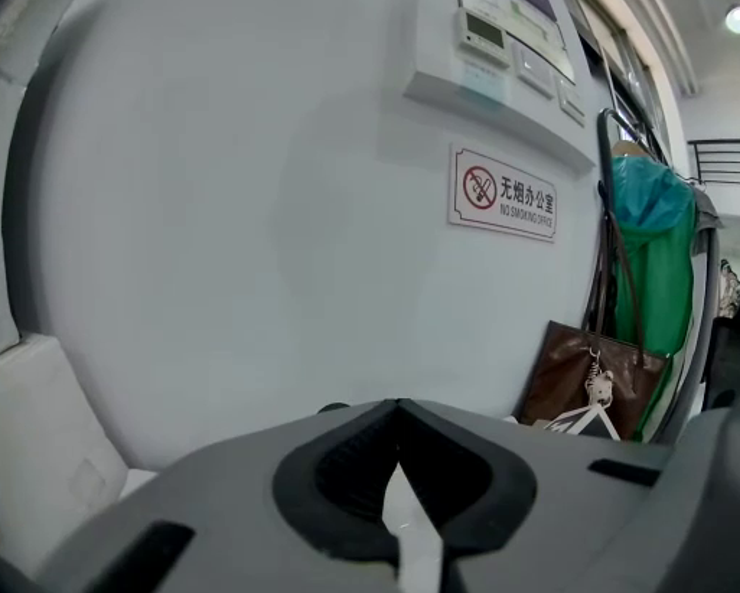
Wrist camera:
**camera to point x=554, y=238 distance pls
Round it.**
33 cm.

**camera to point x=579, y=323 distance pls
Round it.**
36 cm.

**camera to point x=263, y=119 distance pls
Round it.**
20 cm.

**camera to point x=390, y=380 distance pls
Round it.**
30 cm.

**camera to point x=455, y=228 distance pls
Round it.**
28 cm.

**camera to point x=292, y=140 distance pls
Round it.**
21 cm.

